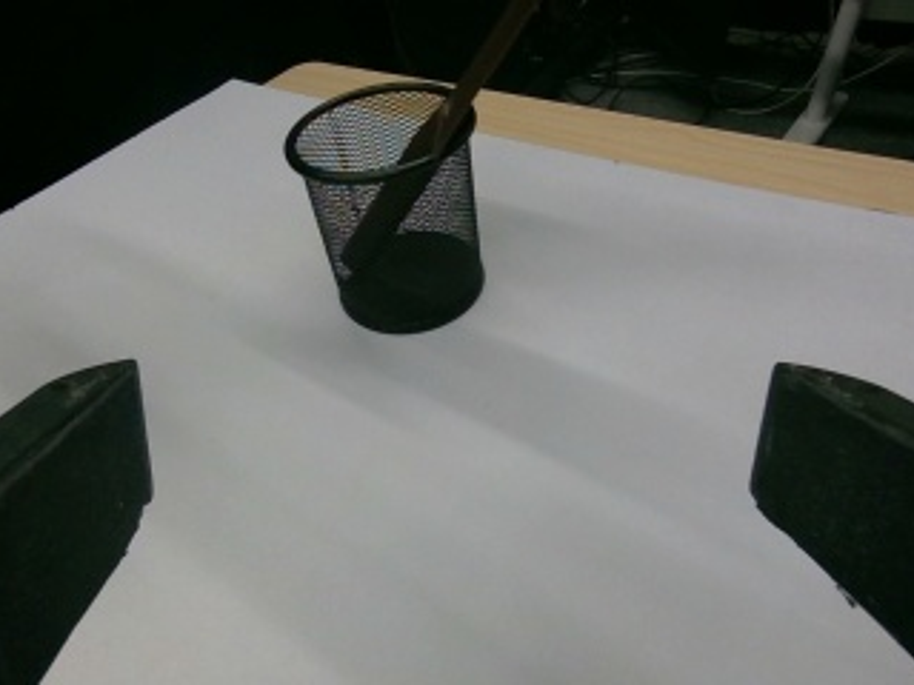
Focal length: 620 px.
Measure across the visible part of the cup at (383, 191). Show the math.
Actual size ~ 12.5 cm
Edge pixels: (378, 87), (391, 329)
Size in pixels = sqrt((391 - 378)**2 + (329 - 87)**2) = 242 px
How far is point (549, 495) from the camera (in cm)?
25.2
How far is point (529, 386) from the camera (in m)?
0.29
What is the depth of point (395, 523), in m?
0.25
